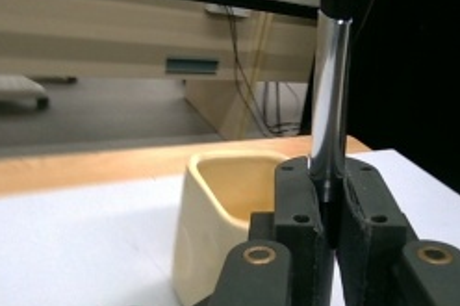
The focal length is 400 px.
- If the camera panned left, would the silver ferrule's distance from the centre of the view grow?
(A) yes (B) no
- (A) yes
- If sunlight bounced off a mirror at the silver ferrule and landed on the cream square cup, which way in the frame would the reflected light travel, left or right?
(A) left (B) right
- (A) left
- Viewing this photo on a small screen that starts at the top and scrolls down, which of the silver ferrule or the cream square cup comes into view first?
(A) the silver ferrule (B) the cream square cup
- (A) the silver ferrule
